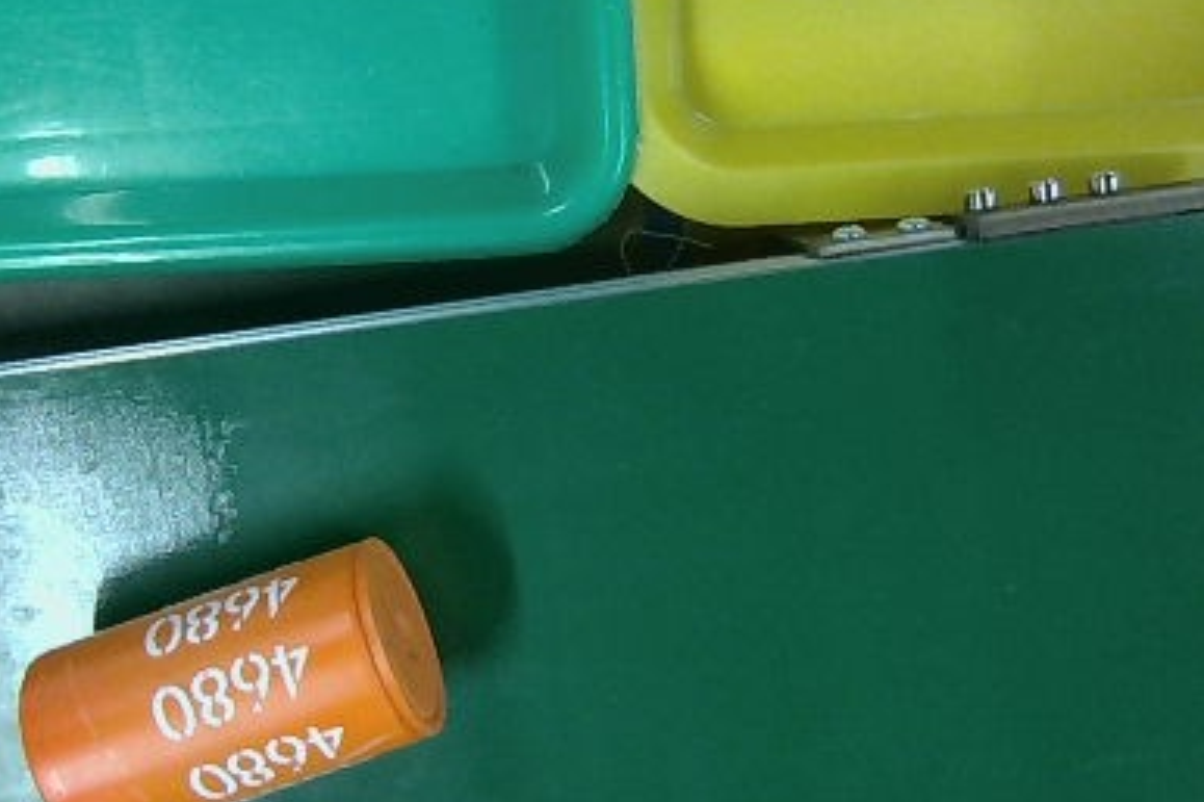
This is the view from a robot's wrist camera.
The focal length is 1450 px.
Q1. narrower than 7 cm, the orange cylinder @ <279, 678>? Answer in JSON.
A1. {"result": true}

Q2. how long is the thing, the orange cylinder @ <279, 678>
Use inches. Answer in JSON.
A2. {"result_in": 3.5}

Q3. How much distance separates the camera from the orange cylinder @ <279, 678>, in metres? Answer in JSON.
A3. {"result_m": 0.306}

